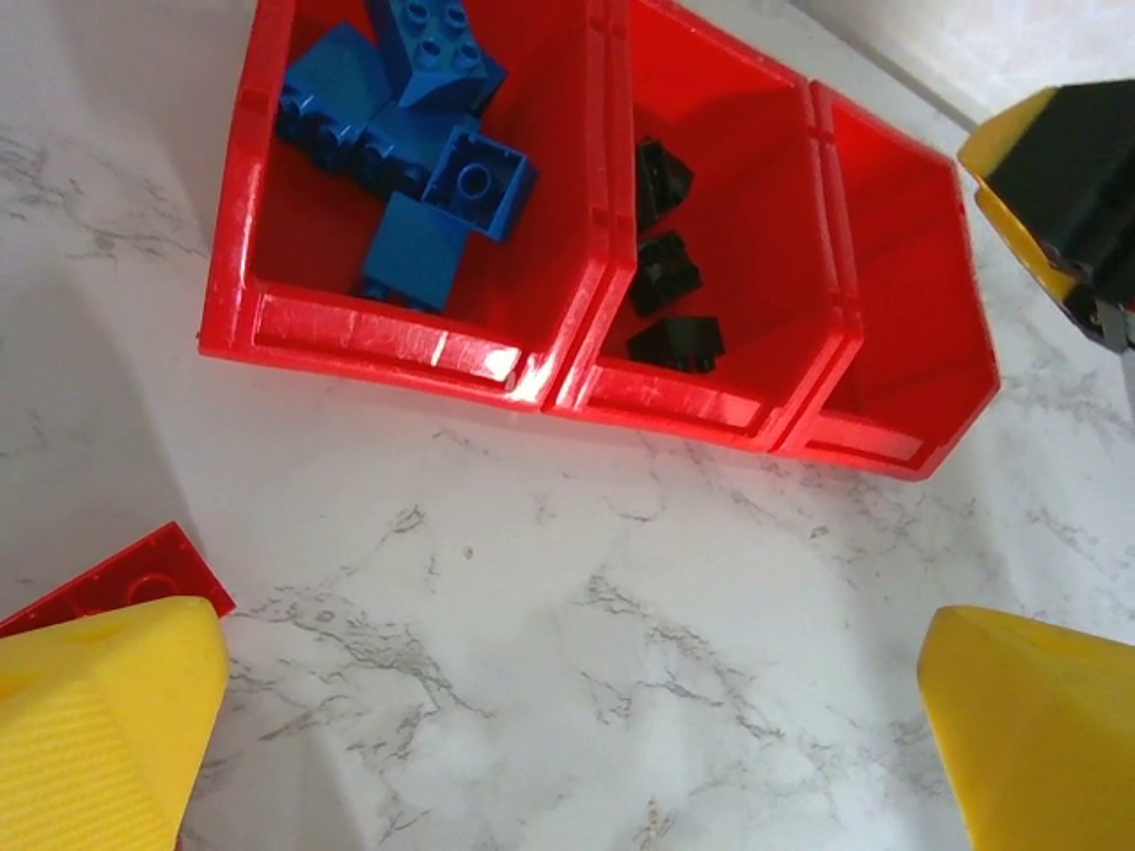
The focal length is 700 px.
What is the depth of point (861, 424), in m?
0.341
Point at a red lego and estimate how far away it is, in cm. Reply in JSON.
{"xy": [155, 568], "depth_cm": 19.8}
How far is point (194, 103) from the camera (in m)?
0.260
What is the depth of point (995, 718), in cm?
8.0
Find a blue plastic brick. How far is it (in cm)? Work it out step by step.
Pixel: (483, 181)
Endpoints: (440, 163), (524, 205)
Apparent size = sqrt((524 - 440)^2 + (205 - 163)^2) = 94 px
Physical size ≈ 3.5 cm
Depth = focal length * physical size / apparent size = 700 * 3.5 / 94 = 26.1 cm
